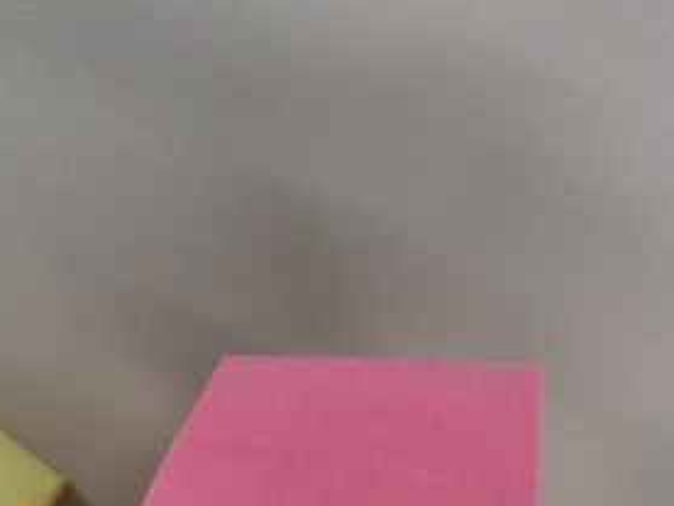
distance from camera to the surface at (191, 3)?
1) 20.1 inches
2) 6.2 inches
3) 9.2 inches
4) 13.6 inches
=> 4
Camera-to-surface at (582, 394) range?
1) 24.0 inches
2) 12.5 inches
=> 2
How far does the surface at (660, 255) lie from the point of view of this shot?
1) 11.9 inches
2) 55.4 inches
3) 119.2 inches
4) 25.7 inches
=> 1
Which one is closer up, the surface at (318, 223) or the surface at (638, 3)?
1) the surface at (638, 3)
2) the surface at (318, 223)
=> 1
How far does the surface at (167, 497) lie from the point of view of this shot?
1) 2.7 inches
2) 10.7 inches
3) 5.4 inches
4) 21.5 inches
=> 3
